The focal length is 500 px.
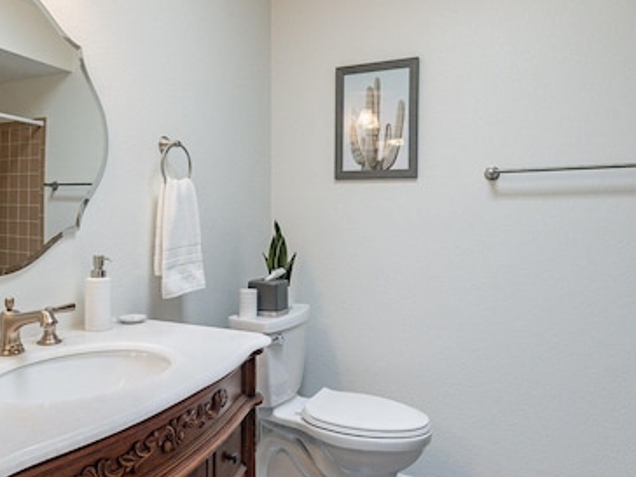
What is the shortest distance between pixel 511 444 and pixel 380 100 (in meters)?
1.53

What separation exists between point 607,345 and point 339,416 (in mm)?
1040

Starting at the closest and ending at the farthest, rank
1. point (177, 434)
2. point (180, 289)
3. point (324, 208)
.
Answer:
point (177, 434)
point (180, 289)
point (324, 208)

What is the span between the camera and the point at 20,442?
2.04 feet

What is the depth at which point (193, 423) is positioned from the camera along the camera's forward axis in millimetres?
978

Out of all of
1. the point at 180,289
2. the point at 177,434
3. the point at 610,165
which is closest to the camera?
the point at 177,434

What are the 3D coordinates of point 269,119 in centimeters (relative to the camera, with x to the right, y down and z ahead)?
(-25, -59, 246)

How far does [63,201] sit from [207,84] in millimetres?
858

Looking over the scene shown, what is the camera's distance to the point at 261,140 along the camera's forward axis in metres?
2.36

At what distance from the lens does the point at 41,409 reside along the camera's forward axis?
73 cm

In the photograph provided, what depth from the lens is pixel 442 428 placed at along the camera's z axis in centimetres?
224

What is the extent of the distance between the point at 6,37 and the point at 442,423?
2.13 metres

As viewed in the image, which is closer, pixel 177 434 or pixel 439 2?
pixel 177 434

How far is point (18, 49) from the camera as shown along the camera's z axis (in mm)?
1121

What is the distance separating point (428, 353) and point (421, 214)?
23.8 inches

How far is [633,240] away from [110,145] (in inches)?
73.6

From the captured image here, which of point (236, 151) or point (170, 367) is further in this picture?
point (236, 151)

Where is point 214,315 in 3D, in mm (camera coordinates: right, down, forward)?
(-435, 313, 2005)

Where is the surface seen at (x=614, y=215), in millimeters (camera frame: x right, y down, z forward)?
(1073, -88, 2020)

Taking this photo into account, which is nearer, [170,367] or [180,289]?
[170,367]

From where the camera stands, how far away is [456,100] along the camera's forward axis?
2183 mm

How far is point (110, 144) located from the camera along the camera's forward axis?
1.43 metres

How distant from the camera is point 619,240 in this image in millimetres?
2016
